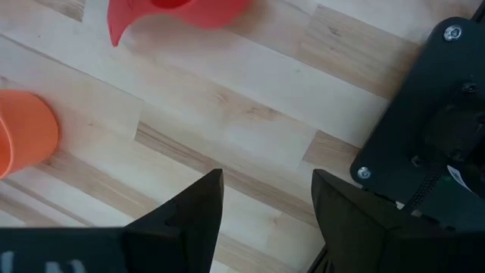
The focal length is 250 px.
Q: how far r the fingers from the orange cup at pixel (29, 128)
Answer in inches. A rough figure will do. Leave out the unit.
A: 10
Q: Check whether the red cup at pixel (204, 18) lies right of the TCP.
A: no
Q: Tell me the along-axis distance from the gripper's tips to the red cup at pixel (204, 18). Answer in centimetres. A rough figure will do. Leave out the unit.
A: 11
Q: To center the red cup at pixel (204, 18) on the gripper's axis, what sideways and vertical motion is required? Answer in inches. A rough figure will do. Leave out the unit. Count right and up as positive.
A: [-2, 3]
